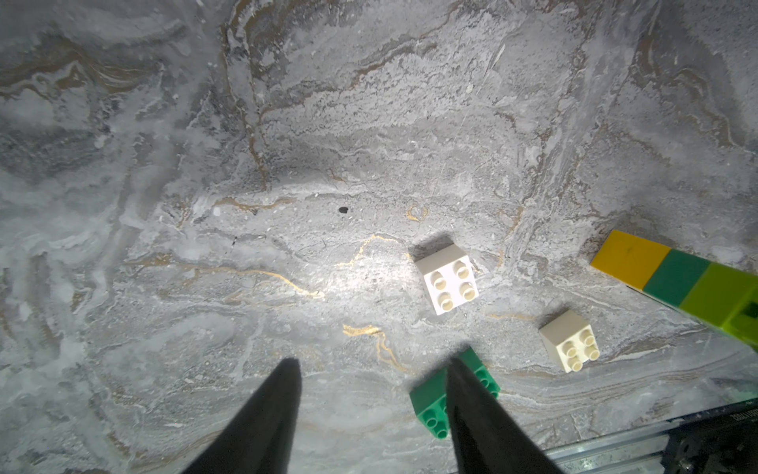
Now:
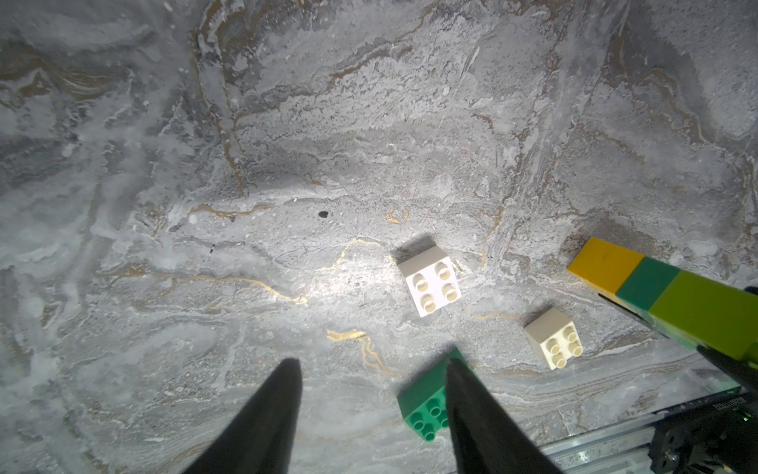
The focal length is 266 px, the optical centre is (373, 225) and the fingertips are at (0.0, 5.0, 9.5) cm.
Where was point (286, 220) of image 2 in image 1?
[307, 214]
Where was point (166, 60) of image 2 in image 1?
[196, 54]
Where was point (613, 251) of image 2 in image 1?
[638, 243]
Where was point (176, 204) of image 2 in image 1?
[201, 196]
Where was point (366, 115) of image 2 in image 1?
[388, 111]
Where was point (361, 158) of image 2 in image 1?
[382, 155]
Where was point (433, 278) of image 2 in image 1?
[451, 276]
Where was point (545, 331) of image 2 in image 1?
[561, 333]
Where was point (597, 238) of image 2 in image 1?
[620, 231]
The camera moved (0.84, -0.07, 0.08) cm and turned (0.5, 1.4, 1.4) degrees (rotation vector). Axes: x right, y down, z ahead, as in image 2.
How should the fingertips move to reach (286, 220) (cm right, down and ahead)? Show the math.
Match in image 1: (307, 214)
Lens distortion: small
Corrected for the turn = (307, 214) rotated by (-0.5, -1.4, -1.4) degrees = (300, 218)
Disparity in x = 300 - 286 = 14 px
Pixels from centre = 300 - 373 = -73 px
Depth = (focal length * move right - pixels from centre * move ahead) / disparity = (266 * 0.84 - (-73) * 0.08) / 14 = (223.44 - (-5.84)) / 14 = 229.28 / 14 = 16.4 cm
Right of the camera = (x - centre x) * depth / focal length = (286 - 373) * 16.4 / 266 = -5.4 cm
Down from the camera = (y - centre y) * depth / focal length = (220 - 225) * 16.4 / 266 = -0.3 cm
From the fingertips = (right, down, depth) - fingertips = (-5.4, -0.3, 16.4) - (0.0, 5.0, 9.5) = (-5.4, -5.3, 6.9) cm
If I closed now, would that point be between the fingertips? no
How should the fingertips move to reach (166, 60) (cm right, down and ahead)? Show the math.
Match in image 1: (196, 54)
Lens distortion: small
Corrected for the turn = (196, 54) rotated by (-0.5, -1.4, -1.4) degrees = (183, 59)
Disparity in x = 183 - 166 = 17 px
Pixels from centre = 183 - 373 = -190 px
Depth = (focal length * move right - pixels from centre * move ahead) / disparity = (266 * 0.84 - (-190) * 0.08) / 17 = (223.44 - (-15.2)) / 17 = 238.64 / 17 = 14.0 cm
Right of the camera ~ -11.0 cm
Down from the camera ~ -8.2 cm
From the fingertips = (right, down, depth) - fingertips = (-11.0, -8.2, 14.0) - (0.0, 5.0, 9.5) = (-11.0, -13.2, 4.5) cm
If I closed now, would that point be between the fingertips? no
